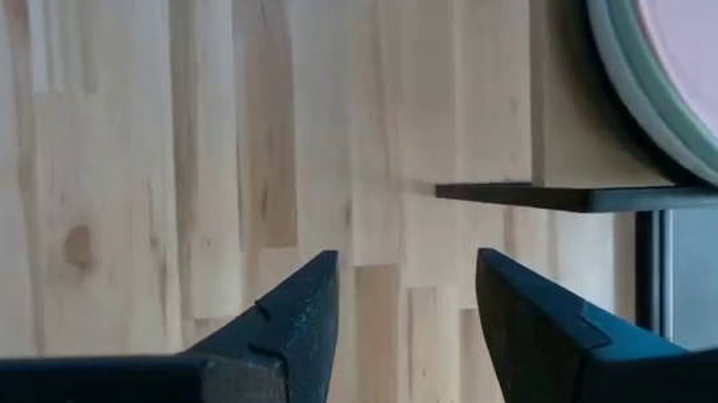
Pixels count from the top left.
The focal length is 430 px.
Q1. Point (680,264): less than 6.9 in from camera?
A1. no

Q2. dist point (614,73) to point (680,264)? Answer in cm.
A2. 32.5 cm

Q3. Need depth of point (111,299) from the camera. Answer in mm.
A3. 312 mm

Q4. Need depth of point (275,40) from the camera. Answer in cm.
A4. 32.8 cm

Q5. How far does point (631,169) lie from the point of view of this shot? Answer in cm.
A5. 21.2 cm

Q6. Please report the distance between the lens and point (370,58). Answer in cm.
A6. 34.4 cm

